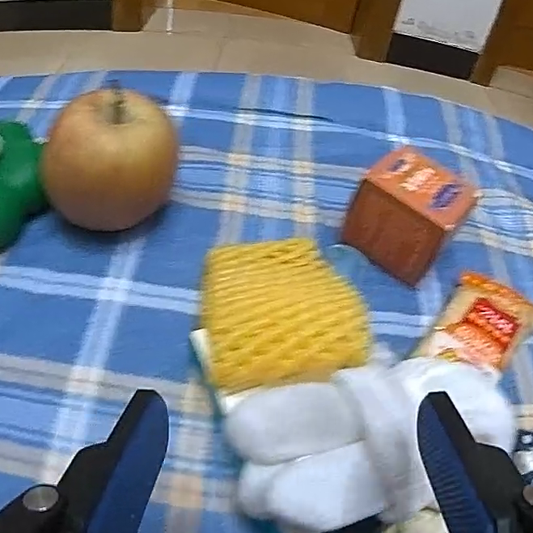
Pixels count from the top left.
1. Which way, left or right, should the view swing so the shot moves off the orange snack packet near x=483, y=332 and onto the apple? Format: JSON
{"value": "left"}
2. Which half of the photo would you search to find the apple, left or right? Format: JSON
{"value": "left"}
